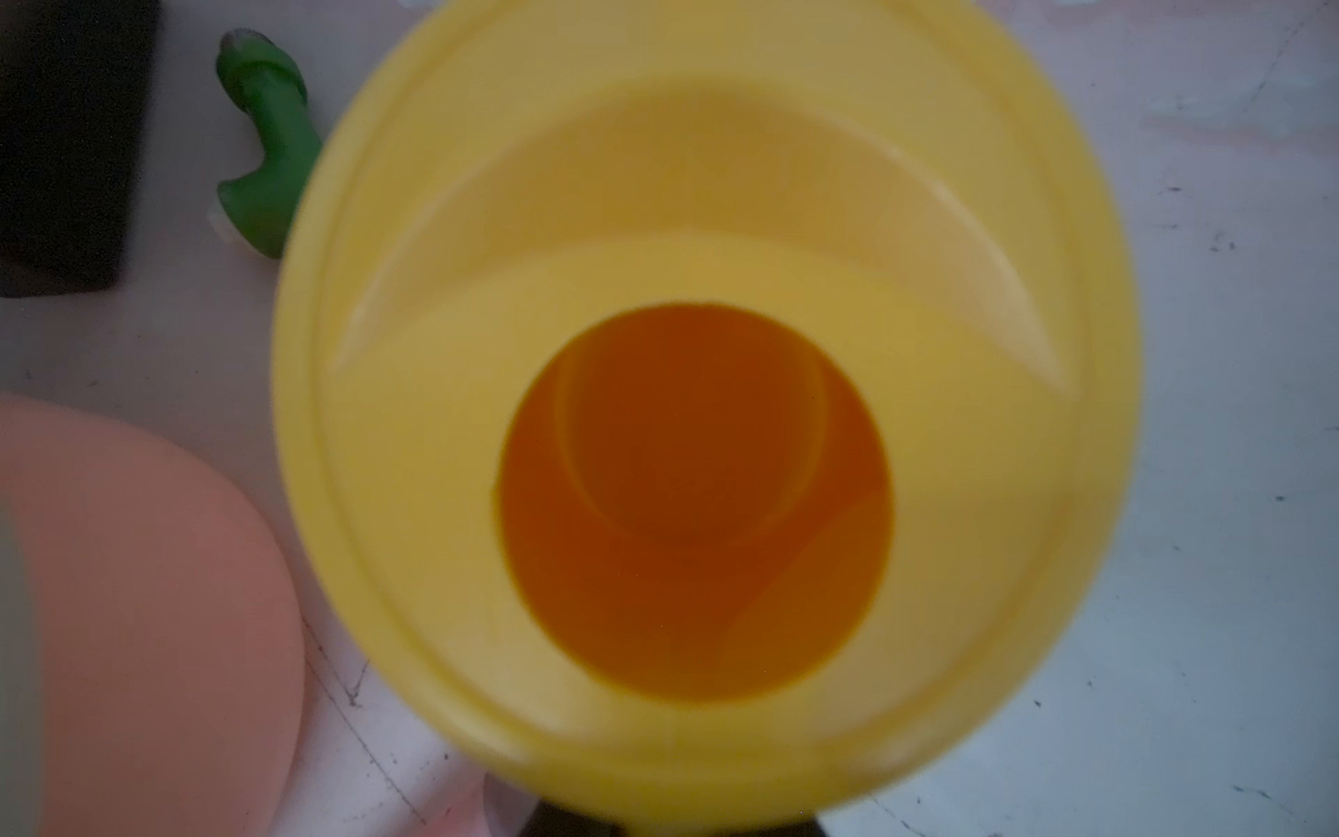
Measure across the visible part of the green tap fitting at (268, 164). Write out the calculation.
Physical size ≈ 8.2 cm
Opposite edges: (268, 39), (269, 256)
Size in the image = √((269 − 268)² + (256 − 39)²) = 217 px
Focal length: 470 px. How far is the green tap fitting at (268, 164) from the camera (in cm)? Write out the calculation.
Distance = focal length × physical size ÷ size in the image = 470 × 8.2 ÷ 217 = 17.8 cm
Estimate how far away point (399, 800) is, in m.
0.151
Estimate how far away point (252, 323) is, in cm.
18.3
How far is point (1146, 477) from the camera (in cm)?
17.2
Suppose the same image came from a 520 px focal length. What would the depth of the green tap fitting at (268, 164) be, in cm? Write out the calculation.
Distance = focal length × physical size ÷ size in the image = 520 × 8.2 ÷ 217 = 19.6 cm
